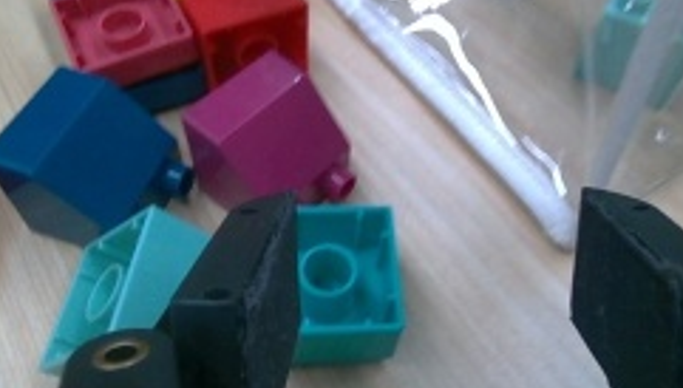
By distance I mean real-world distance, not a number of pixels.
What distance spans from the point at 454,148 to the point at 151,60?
91mm

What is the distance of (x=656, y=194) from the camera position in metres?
0.182

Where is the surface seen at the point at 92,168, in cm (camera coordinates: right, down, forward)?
(-5.8, -0.6, 14.8)

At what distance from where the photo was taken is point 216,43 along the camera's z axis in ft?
0.571

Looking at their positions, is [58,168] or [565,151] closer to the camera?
[58,168]

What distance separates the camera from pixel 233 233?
90mm

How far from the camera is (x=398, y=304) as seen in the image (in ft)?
0.435

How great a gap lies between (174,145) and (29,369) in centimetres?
6.3

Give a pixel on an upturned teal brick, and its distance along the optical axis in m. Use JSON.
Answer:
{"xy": [347, 284], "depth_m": 0.137}

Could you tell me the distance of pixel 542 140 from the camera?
0.190m

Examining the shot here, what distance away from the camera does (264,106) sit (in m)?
0.153

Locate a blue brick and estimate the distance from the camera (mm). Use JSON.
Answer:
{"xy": [77, 151], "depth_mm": 147}

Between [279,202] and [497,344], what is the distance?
8.2cm

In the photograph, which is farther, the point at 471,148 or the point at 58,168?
the point at 471,148

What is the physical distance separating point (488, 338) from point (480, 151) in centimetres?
5.8

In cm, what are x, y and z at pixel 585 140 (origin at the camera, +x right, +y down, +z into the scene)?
(7.8, -1.7, 19.1)

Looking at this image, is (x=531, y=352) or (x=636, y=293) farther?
(x=531, y=352)

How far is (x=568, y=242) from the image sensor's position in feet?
0.548

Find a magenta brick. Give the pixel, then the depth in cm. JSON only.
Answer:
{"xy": [262, 131], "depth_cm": 15.2}

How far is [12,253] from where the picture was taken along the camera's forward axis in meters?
0.162
